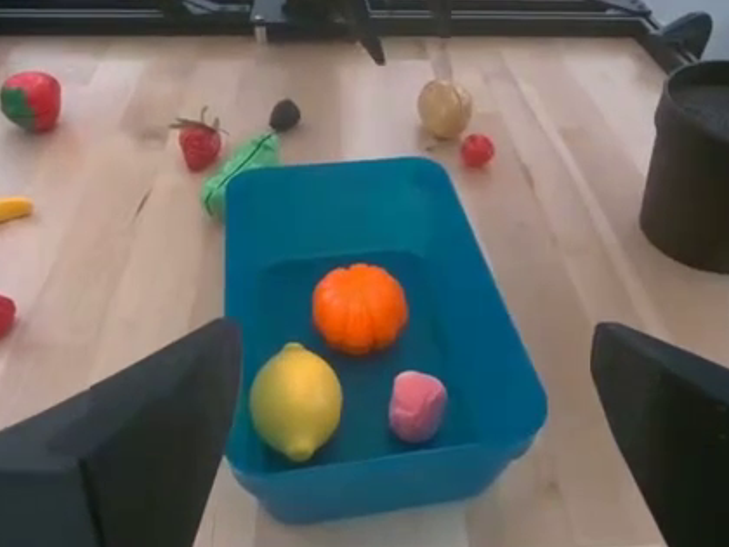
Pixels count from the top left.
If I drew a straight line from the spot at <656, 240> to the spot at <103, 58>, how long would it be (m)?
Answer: My estimate is 0.540 m.
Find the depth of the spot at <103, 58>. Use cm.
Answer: Roughly 57.2 cm.
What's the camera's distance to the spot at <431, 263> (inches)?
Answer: About 13.8 in from the camera.
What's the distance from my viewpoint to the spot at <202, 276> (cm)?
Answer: The camera is 35.8 cm from the spot at <202, 276>.
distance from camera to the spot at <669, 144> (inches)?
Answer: The spot at <669, 144> sits about 13.6 in away.
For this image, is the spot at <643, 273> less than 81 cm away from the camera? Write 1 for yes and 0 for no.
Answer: 1
